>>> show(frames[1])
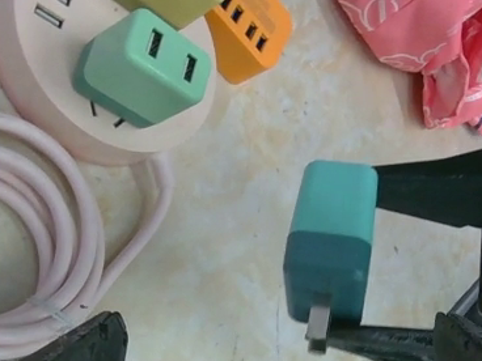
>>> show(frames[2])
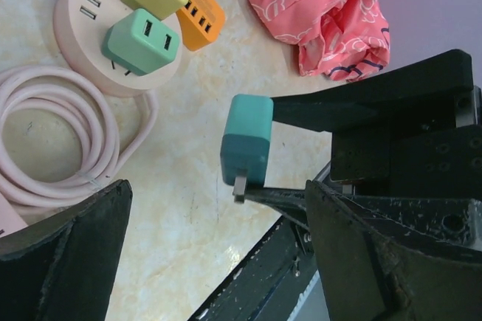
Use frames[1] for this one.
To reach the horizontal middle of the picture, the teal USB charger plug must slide right.
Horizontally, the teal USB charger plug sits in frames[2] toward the left.
